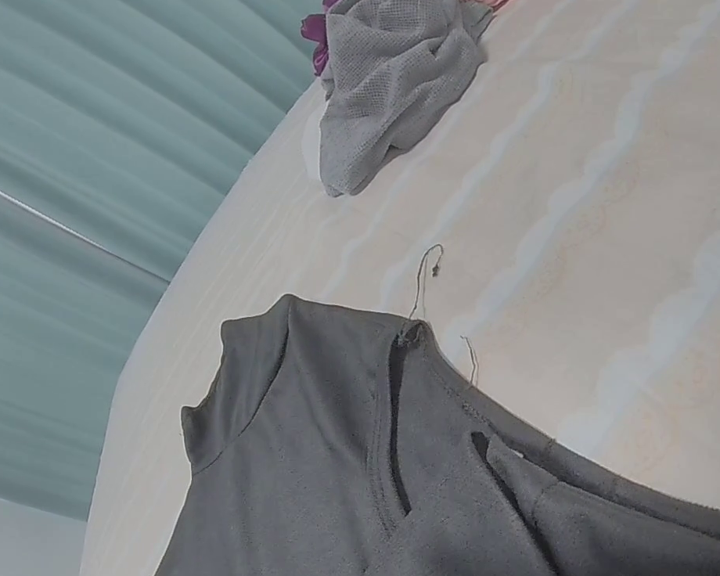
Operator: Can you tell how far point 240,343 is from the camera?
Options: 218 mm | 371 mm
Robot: 371 mm
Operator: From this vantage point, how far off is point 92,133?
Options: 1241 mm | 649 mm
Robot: 1241 mm
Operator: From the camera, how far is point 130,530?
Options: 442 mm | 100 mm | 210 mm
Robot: 442 mm
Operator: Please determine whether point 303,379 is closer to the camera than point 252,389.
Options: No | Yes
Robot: Yes
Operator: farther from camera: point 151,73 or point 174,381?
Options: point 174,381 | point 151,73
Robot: point 151,73
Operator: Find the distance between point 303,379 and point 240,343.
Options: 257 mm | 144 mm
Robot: 144 mm
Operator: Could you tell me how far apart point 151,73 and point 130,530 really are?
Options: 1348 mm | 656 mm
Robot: 1348 mm
